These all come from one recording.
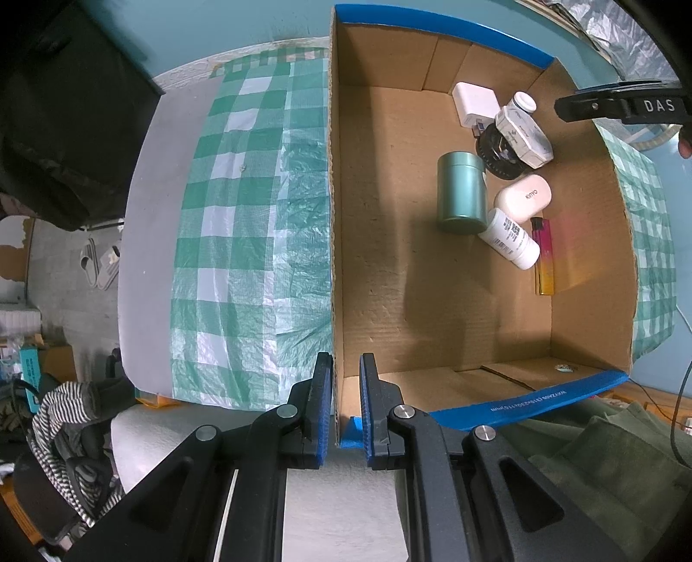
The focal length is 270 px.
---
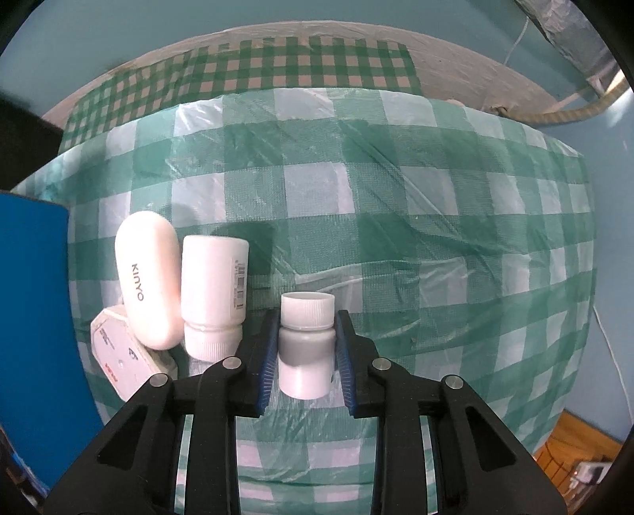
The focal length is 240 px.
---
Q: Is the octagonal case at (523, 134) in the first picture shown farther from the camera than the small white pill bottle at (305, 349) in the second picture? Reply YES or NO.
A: YES
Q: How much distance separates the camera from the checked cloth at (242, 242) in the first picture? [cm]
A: approx. 22.3 centimeters
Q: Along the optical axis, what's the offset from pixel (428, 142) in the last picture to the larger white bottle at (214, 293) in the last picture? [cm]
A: approx. -2.7 centimeters
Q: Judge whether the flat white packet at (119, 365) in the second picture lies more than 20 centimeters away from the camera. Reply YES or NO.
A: NO
